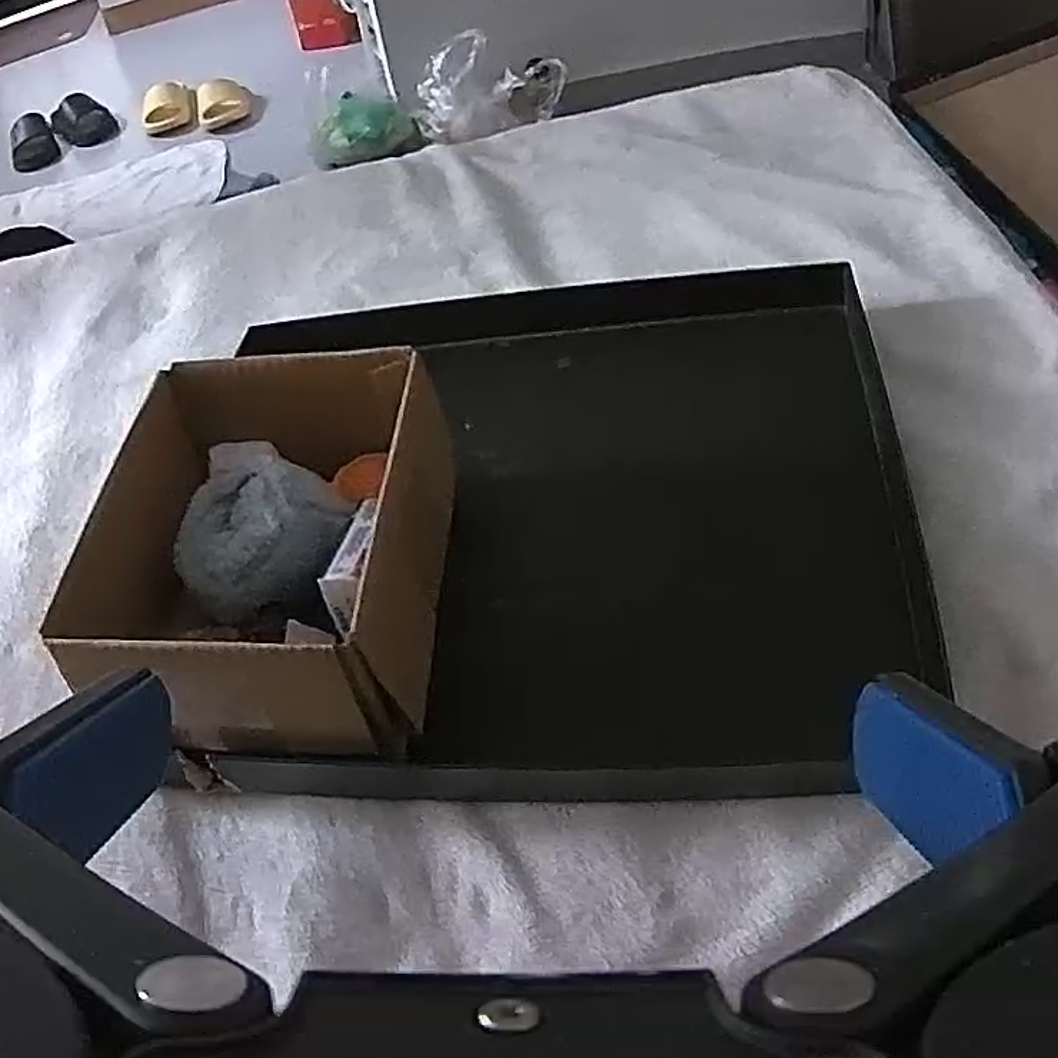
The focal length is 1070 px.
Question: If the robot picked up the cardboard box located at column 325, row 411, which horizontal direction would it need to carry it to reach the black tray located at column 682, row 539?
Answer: right

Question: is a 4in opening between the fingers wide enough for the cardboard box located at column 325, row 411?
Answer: No

